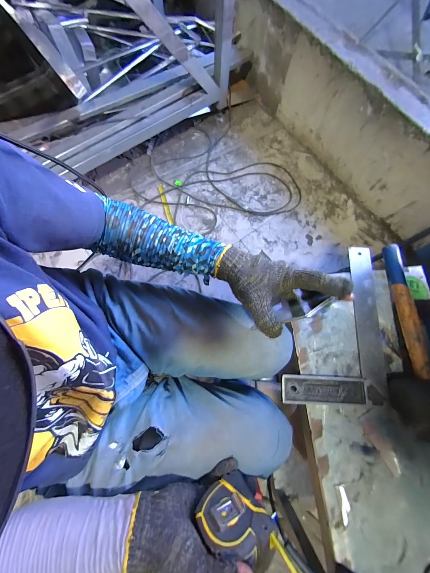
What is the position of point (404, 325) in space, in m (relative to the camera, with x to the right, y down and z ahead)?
(0.344, 0.071, 0.412)

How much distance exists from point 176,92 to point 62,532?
135.3 centimetres

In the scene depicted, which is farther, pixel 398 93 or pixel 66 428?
pixel 398 93

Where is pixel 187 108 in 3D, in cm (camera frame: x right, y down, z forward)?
(-12.5, -79.4, 101.2)

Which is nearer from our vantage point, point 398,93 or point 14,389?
point 14,389

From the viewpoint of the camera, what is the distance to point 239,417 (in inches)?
13.13

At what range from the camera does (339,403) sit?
38.6 centimetres

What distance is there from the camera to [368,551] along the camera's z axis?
1.124 ft

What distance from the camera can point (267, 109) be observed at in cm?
118.9

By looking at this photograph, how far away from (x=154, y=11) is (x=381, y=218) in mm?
1133

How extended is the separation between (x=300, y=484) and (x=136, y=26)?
1.865 m

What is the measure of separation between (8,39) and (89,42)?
0.661 metres

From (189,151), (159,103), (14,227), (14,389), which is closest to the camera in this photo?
(14,389)

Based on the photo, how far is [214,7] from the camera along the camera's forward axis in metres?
1.012

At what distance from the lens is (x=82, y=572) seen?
0.243 meters

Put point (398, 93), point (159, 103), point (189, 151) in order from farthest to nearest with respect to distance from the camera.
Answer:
point (189, 151)
point (159, 103)
point (398, 93)

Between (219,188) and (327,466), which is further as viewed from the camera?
(219,188)

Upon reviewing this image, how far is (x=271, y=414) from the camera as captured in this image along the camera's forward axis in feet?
1.145

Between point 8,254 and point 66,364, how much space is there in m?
0.123

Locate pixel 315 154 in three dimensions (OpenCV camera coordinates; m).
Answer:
(0.493, -0.645, 1.107)

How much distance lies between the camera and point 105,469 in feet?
1.051

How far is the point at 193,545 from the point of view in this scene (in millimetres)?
240

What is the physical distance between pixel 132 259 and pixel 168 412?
247 mm
